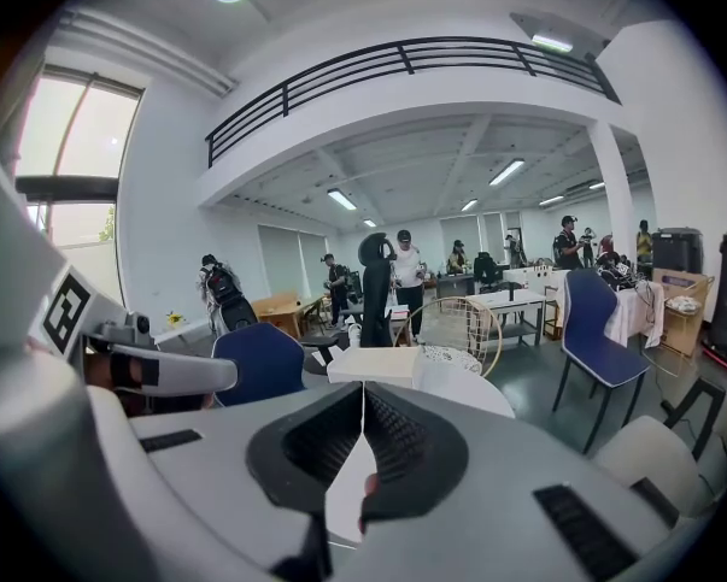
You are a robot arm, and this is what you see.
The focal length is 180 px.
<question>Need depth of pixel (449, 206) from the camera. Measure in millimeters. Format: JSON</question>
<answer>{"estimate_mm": 4609}</answer>
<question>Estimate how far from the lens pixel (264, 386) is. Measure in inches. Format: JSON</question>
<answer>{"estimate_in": 28.6}</answer>
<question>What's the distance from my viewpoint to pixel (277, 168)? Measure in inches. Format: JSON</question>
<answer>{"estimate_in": 89.0}</answer>
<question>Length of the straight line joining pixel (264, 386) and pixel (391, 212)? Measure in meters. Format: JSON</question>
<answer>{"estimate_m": 5.005}</answer>
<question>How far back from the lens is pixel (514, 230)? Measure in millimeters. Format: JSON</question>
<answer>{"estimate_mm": 4203}</answer>
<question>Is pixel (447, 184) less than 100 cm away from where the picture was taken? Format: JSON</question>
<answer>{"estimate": false}</answer>
